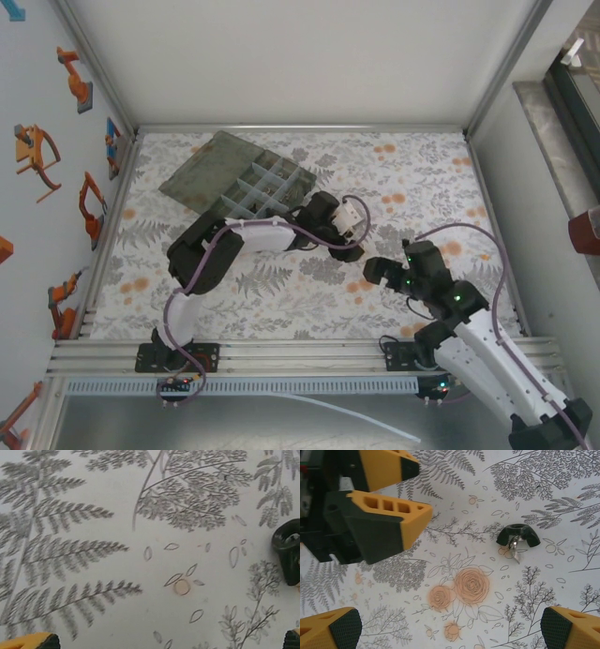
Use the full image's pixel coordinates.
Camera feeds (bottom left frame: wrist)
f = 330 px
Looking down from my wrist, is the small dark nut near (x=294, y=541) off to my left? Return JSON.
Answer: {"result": false}
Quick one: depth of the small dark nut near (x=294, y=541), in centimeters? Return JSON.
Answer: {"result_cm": 15.8}
